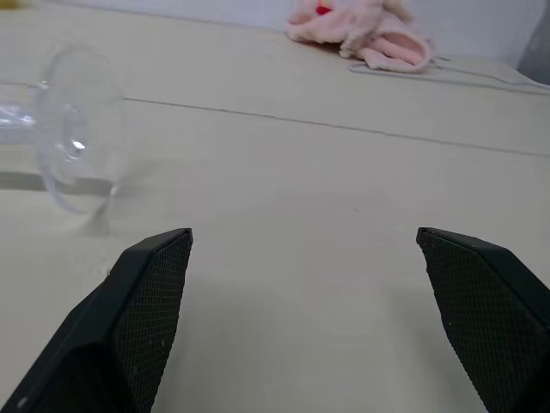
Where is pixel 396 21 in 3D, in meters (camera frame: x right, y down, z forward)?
(0.166, -0.242, 0.437)

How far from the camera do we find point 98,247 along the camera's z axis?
0.494ft

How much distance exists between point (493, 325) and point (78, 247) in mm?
155

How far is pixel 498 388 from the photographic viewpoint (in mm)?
67

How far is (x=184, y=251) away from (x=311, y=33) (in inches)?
18.24

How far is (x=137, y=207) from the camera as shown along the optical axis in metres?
0.172

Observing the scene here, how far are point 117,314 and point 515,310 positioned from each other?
7.3 cm

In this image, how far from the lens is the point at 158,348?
2.86 inches

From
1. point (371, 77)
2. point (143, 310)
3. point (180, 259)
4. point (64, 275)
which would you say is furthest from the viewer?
point (371, 77)

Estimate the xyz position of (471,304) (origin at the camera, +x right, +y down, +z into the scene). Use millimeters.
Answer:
(46, 22, 76)

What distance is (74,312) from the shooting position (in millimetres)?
62

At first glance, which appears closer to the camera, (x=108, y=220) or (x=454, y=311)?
(x=454, y=311)

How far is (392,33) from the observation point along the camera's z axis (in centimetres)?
42.7

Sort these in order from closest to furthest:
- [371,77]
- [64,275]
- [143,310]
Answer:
1. [143,310]
2. [64,275]
3. [371,77]

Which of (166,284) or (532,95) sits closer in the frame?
(166,284)

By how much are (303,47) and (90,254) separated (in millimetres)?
449

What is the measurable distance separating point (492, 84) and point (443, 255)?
45.7cm

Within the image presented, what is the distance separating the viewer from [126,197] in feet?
0.577

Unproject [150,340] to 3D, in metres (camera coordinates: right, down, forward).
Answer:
(-0.024, 0.027, 0.068)

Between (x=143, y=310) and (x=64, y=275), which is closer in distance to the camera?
(x=143, y=310)

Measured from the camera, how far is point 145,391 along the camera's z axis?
2.63 inches

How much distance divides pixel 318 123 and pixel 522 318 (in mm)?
234

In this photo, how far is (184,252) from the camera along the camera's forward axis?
3.85 inches
